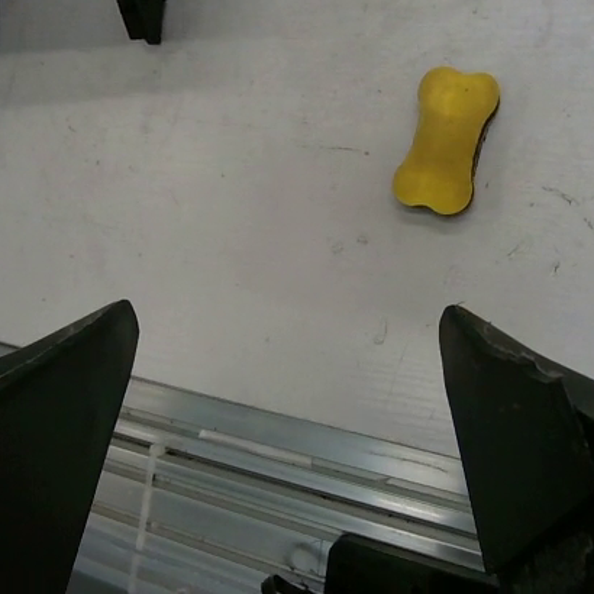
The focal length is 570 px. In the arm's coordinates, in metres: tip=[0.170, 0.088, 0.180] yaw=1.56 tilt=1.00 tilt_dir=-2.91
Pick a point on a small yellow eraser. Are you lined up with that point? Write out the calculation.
Small yellow eraser: pixel (433, 180)
Where the gripper would land, going straight down: (408, 305)
Gap right in the picture ≈ 0.016 m
Gap up in the picture ≈ 0.064 m
Picture right, in the arm's axes = (cos(yaw), sin(yaw)) = (cos(1.56), sin(1.56)) = (0.011, 1.000)
Picture up, in the arm's axes = (-sin(yaw), cos(yaw)) = (-1.000, 0.011)
Move = gap right · picture right + gap up · picture up = 0.016 · (0.011, 1.000) + 0.064 · (-1.000, 0.011) = (-0.064, 0.017) m
Goal = tip + move = (0.170, 0.088) + (-0.064, 0.017) = (0.106, 0.105) m
Length of the move = √((-0.064)² + 0.017²) = 0.066 m
Lined up (within 0.02 m)? 0.066 ≥ 0.02, so no
